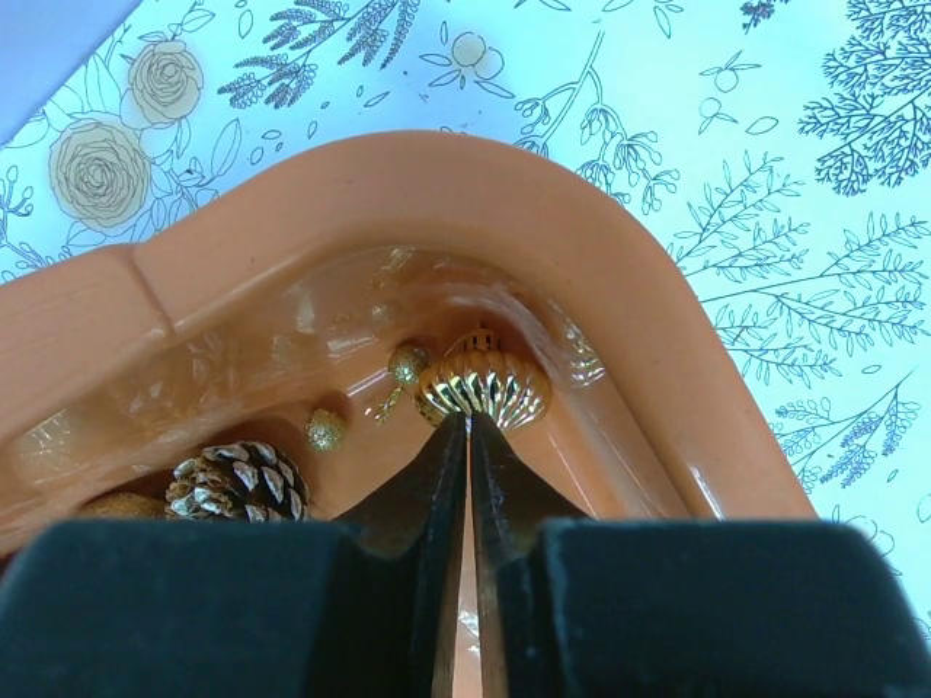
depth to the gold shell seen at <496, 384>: 6 in
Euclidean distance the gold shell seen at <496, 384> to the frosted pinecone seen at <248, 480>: 3 in
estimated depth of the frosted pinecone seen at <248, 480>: 7 in
